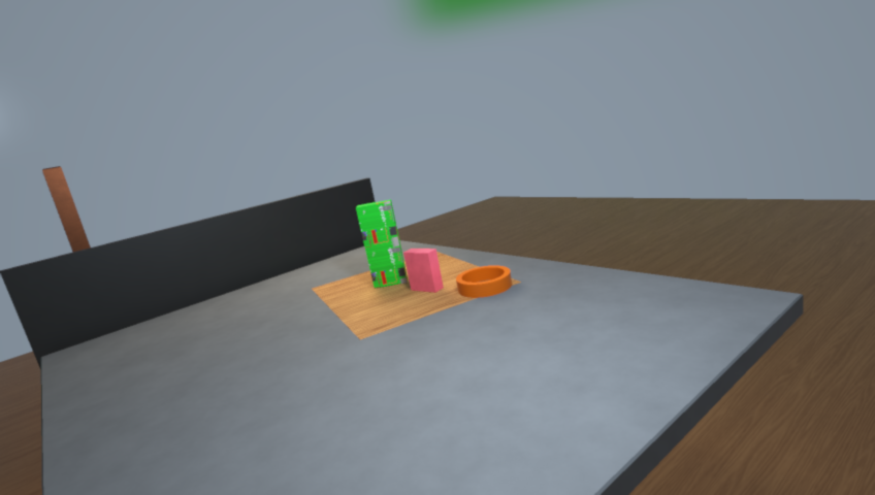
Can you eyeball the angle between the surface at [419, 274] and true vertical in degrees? 0 deg
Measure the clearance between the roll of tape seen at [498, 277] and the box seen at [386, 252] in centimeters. 13.1 cm
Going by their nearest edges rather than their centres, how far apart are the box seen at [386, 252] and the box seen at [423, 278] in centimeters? 4.1 cm
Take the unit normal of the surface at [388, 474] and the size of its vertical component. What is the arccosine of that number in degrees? 0 deg
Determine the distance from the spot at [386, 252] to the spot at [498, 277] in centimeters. 24.5 cm
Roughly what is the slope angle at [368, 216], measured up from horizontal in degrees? 90 deg
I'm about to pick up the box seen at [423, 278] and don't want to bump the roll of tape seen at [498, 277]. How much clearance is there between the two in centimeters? 3.3 cm
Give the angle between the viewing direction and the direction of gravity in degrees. 76 deg
